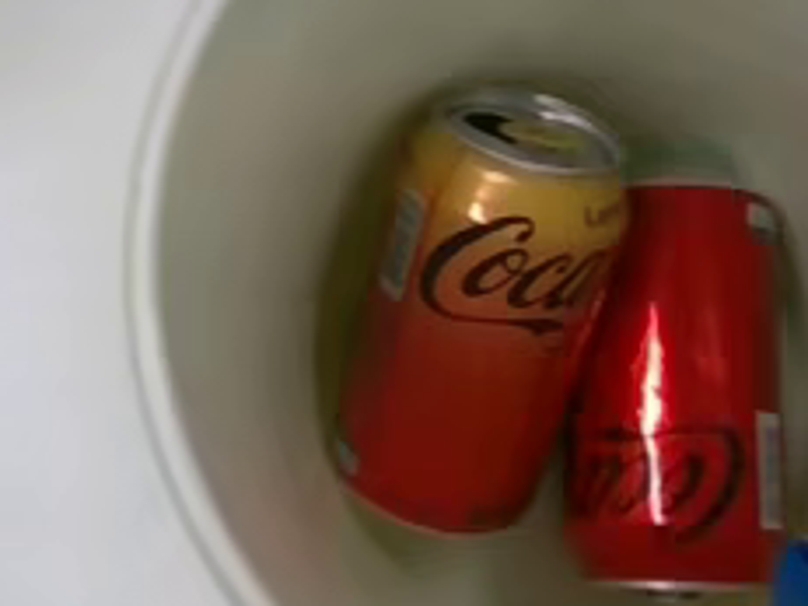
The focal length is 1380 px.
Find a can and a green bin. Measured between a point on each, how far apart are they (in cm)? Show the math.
Can: at (477, 303), depth ~ 35.2 cm
Green bin: at (246, 225), depth ~ 31.1 cm
Gap in the image plane ~ 6.2 cm
Depth gap = 35.2 - 31.1 = 4.1 cm
Straight-line distance = sqrt(gap in the image plane**2 + depth gap**2) = sqrt(6.2**2 + 4.1**2) = 7.4 cm
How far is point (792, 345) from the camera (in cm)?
43.1
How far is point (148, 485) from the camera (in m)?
0.468
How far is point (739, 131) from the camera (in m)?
0.400
